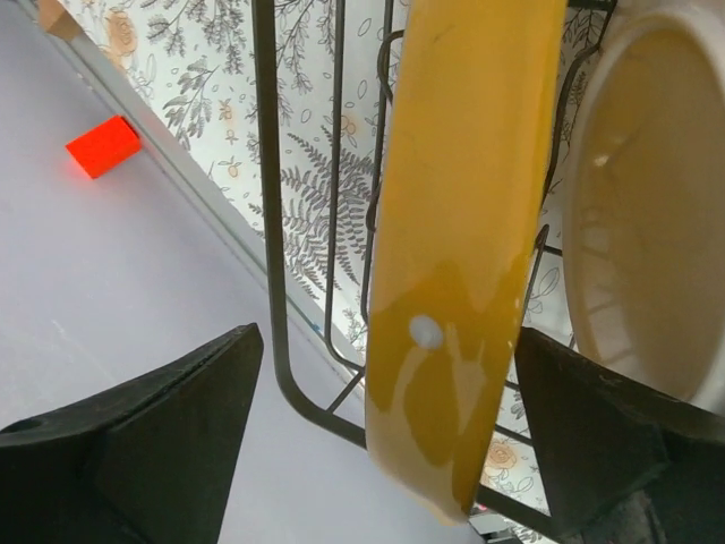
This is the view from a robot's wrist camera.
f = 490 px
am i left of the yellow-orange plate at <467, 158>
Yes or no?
Yes

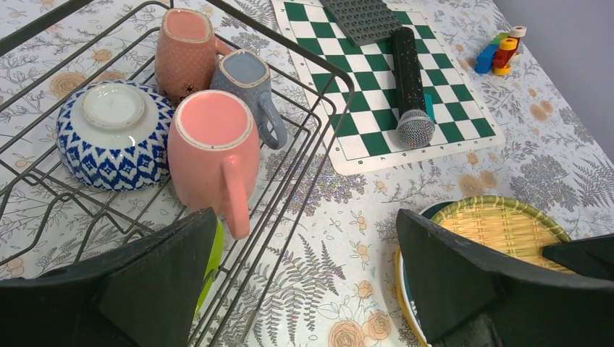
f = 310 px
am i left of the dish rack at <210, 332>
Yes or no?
No

